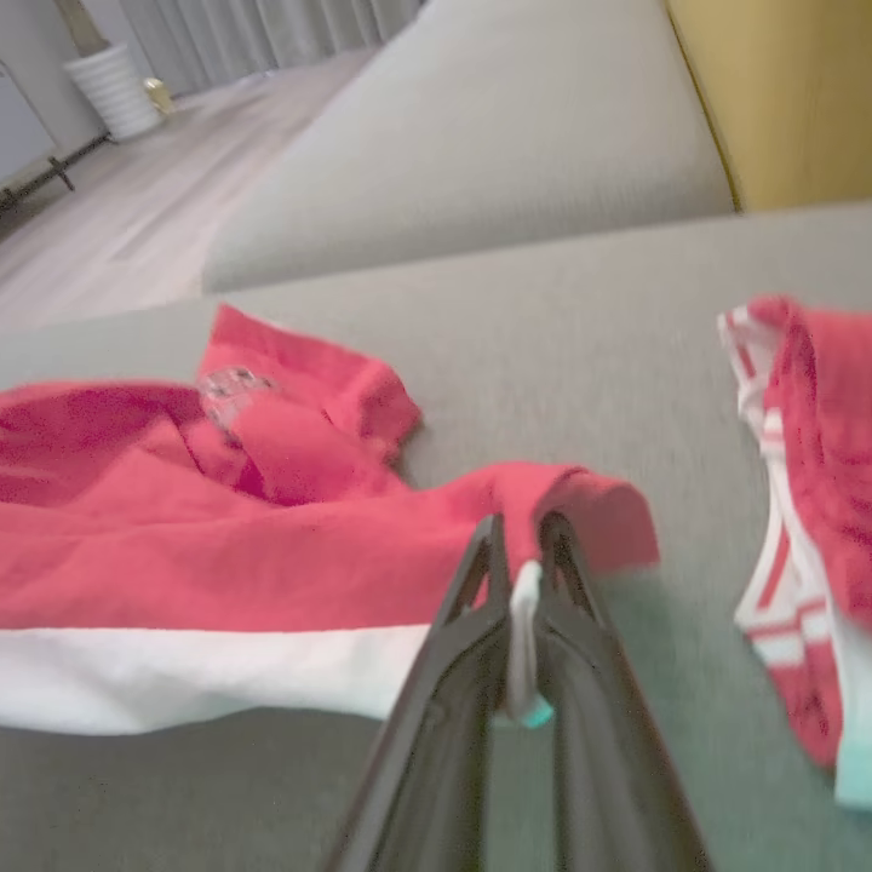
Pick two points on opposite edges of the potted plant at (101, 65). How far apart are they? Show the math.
Physical size: about 28.5 cm
Edges: (76, 83), (126, 48)
Size in the image = sqrt((126 - 76)^2 + (83 - 48)^2) = 61 px
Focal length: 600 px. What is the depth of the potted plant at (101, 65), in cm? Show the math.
Distance from the camera = focal length * physical size / size in the image = 600 * 28.5 / 61 = 280.3 cm
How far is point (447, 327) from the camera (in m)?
0.331
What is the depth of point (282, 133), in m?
2.283
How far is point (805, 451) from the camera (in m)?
0.201
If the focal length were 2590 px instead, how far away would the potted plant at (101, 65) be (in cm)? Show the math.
Distance from the camera = focal length * physical size / size in the image = 2590 * 28.5 / 61 = 1210.1 cm
